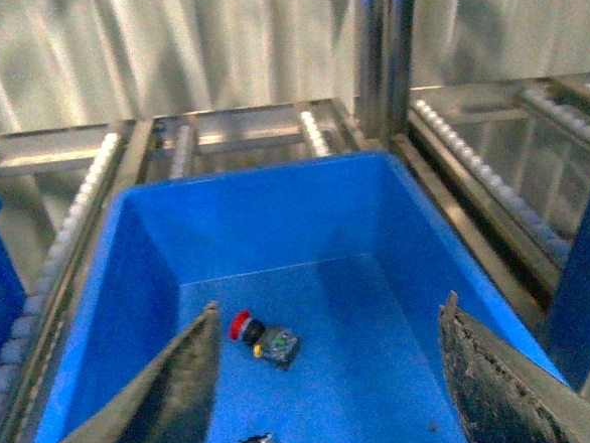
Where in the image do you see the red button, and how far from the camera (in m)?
(243,327), 0.469 m

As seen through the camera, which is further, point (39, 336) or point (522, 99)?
point (522, 99)

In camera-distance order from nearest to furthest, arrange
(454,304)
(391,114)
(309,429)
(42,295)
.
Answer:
(454,304)
(309,429)
(42,295)
(391,114)

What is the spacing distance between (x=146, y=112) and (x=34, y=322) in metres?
0.592

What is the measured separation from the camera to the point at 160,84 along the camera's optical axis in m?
0.950

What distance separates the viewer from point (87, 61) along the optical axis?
91.1 cm

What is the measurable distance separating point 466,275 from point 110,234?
35.9 cm

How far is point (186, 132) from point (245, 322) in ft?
1.930

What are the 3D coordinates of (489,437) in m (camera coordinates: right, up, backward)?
(0.039, -0.043, -0.078)

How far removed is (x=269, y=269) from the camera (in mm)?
603

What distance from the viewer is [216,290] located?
22.58 inches

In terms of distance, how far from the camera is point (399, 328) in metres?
0.503

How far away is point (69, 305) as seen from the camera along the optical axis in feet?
1.857

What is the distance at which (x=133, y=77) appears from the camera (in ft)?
3.070

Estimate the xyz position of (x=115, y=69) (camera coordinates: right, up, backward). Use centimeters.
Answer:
(-41.3, 34.8, -92.5)

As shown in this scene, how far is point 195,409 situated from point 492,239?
659 millimetres

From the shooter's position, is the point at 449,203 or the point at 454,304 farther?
the point at 449,203

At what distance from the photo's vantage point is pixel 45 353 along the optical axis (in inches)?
20.05

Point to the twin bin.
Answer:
[277,227]
